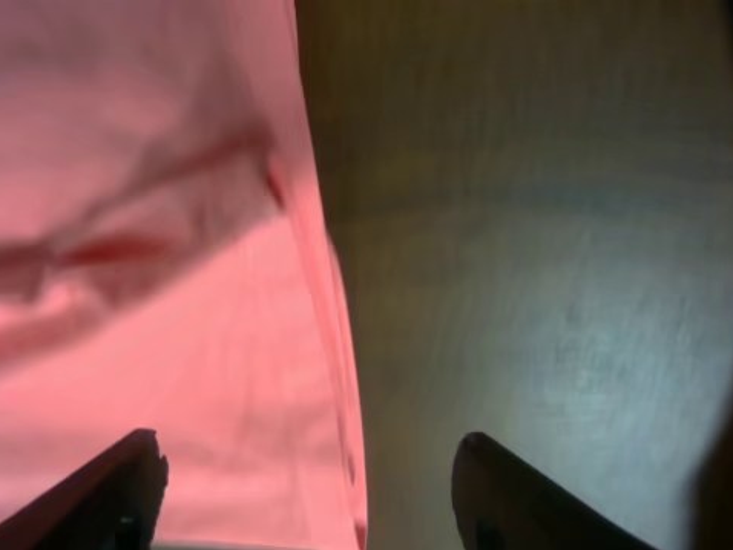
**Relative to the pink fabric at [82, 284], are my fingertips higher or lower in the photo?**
lower

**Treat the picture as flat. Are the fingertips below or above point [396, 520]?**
above

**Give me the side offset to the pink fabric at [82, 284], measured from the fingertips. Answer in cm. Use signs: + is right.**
-8.8

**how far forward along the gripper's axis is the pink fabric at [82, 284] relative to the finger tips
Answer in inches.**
4.0

